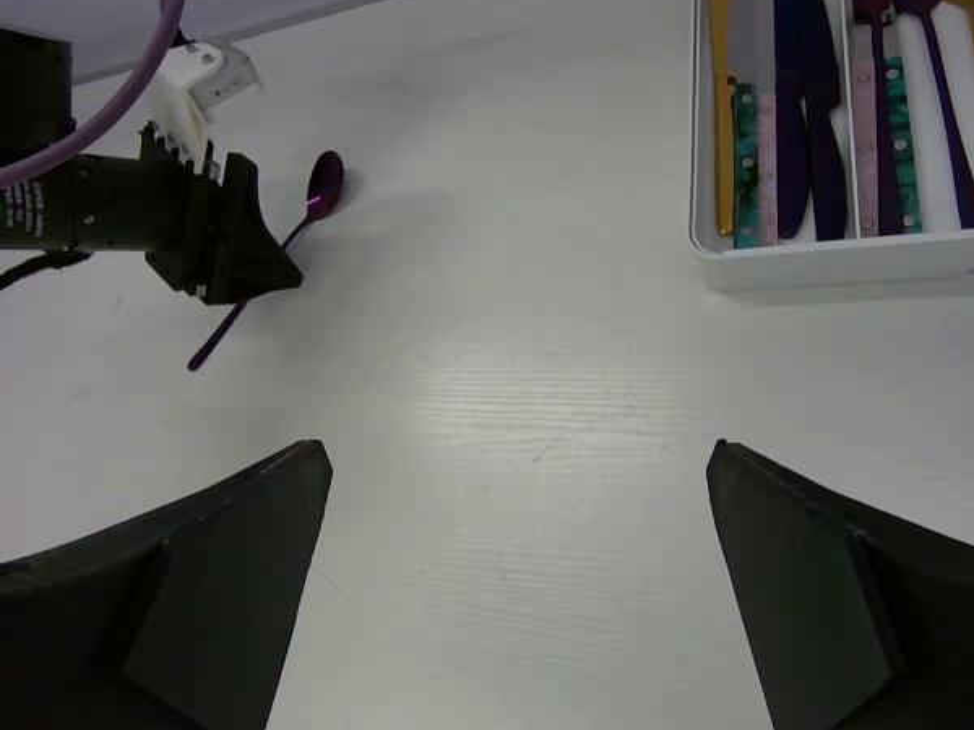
In top-left-origin pixel coordinates, is the y of the purple spoon near (330,172) minus the y of the purple utensil near (870,7) negative or positive?
Positive.

To slide the purple utensil near (870,7) toward the centre of the photo, which side of it should you push on, right or left?
Right.

Suppose the image is a map with north at the top. Is the purple utensil near (870,7) north of the purple spoon near (330,172)?
Yes.

If the picture were reflected across its vertical centre line, is the purple spoon near (330,172) then to the right or left of the purple utensil near (870,7)?
Right.

If this picture were projected onto a translucent screen, which side would the purple spoon near (330,172) be on for someone watching from behind it: right or left?
Right.

